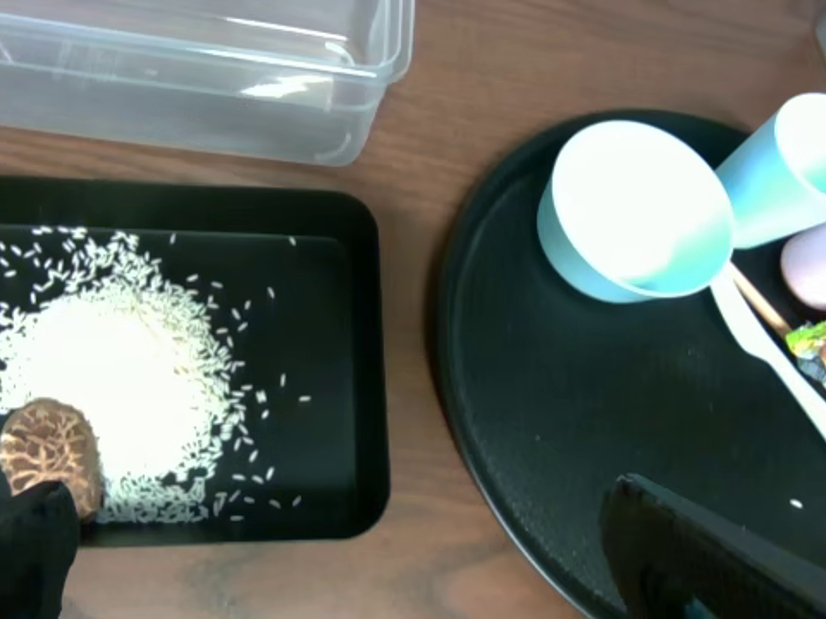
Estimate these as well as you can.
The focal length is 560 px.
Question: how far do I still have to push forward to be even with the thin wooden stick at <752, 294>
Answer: 10.7 in

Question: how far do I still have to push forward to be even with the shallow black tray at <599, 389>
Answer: 8.5 in

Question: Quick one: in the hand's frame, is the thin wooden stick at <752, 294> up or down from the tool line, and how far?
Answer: down: 3.3 in

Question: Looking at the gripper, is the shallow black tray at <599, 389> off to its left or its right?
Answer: right

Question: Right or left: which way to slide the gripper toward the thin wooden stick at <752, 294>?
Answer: right

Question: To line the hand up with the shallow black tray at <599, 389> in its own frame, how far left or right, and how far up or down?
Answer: right: 6.3 in / down: 4.8 in

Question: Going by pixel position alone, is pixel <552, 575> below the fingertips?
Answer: yes

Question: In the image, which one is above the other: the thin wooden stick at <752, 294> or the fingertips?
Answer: the thin wooden stick at <752, 294>

